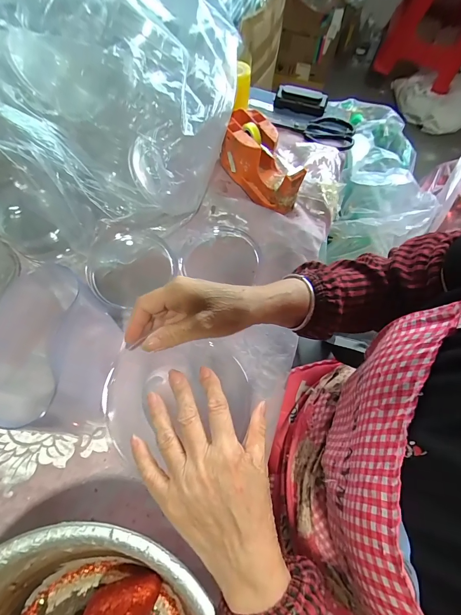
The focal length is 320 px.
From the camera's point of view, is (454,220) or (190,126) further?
(454,220)

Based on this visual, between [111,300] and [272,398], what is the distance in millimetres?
267

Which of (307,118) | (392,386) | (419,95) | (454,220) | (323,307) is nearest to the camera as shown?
(392,386)

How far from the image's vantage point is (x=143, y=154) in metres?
0.433

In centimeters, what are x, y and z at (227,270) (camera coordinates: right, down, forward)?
(-0.5, -5.8, 49.8)

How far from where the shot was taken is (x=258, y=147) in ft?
1.630

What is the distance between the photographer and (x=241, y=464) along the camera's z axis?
22.9cm

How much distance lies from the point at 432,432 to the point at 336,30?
232.9cm

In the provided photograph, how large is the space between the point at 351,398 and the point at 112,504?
0.970 feet

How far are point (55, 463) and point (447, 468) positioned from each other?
40.5cm

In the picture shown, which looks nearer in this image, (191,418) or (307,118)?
(191,418)

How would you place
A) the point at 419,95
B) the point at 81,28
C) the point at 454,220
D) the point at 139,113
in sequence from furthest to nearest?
the point at 419,95 → the point at 454,220 → the point at 81,28 → the point at 139,113

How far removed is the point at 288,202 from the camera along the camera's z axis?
518 mm

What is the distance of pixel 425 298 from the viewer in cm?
30.5

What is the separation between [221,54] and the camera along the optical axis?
0.534 m

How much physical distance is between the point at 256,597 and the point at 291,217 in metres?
0.477

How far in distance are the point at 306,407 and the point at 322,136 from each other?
0.523m

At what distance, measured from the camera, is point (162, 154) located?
1.444 feet

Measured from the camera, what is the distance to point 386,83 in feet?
6.541

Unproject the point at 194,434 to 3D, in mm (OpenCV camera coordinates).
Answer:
(-27, 96, 239)

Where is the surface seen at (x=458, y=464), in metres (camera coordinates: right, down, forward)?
(0.129, 0.089, 0.179)

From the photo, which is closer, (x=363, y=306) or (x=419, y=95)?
(x=363, y=306)

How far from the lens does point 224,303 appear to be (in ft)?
0.876
